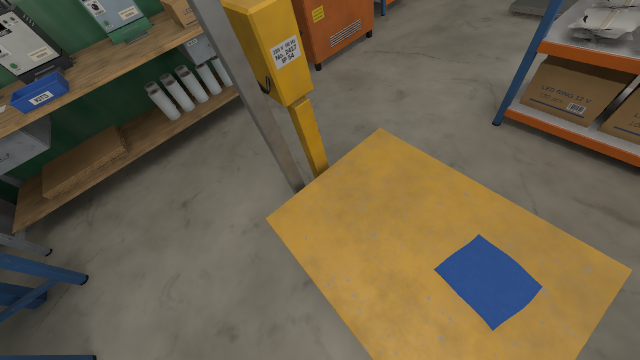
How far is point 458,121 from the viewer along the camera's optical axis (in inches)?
65.71

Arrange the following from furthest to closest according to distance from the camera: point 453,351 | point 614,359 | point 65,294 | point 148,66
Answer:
point 148,66 → point 65,294 → point 614,359 → point 453,351

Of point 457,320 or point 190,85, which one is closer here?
point 457,320

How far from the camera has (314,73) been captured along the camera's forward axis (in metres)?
2.42

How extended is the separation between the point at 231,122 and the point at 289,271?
1542 millimetres

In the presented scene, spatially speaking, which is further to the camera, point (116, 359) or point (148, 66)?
point (148, 66)

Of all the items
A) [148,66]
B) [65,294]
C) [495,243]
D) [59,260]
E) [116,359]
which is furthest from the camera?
[148,66]

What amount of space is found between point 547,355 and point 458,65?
2.12 meters

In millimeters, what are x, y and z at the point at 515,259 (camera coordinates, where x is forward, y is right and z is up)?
(651, 534, -217)

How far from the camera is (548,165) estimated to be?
4.423 feet

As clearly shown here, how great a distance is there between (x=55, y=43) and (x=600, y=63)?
3.09 meters

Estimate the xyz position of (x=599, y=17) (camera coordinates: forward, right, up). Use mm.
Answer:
(1055, 1237, 719)

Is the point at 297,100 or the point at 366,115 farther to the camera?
the point at 366,115

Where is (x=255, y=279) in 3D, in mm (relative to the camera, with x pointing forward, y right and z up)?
(1323, -358, -552)

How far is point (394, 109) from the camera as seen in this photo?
73.78 inches

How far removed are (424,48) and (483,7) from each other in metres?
0.91

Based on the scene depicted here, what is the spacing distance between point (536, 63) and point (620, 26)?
0.98 m

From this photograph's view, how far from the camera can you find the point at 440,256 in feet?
2.28

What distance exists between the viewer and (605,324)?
0.93 m

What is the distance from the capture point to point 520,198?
1.27m

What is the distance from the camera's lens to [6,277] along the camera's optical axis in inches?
67.47

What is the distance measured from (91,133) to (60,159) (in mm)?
328

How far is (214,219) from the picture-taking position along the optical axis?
1.62 meters
